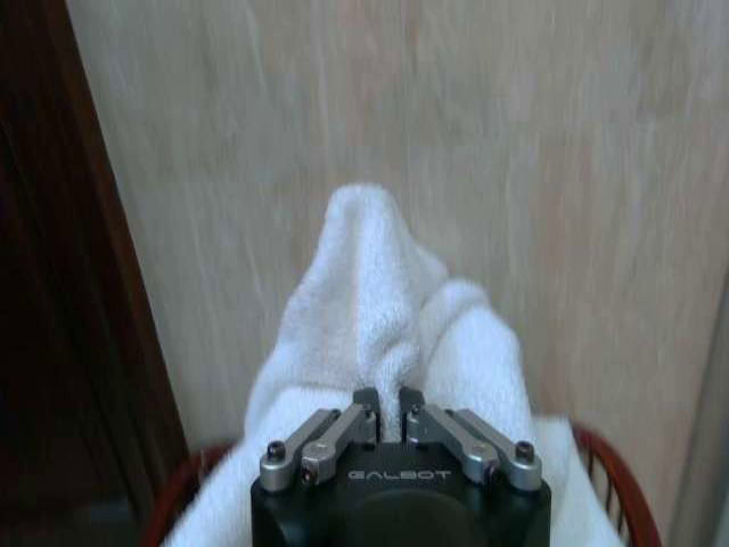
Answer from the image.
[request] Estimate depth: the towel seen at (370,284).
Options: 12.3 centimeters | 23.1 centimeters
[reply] 23.1 centimeters
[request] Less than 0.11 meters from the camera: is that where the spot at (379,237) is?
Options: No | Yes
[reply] No
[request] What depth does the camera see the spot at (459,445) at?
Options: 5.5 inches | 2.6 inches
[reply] 5.5 inches
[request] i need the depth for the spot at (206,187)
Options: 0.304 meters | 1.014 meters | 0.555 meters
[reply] 0.304 meters
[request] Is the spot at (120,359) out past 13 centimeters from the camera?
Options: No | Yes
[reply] Yes
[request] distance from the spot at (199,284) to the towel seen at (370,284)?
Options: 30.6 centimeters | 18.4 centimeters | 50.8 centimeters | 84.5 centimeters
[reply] 18.4 centimeters
